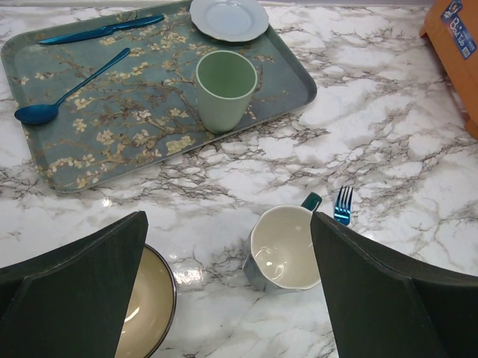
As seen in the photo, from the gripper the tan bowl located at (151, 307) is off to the left.
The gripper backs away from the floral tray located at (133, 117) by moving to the right.
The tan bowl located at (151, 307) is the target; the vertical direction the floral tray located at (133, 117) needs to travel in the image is down.
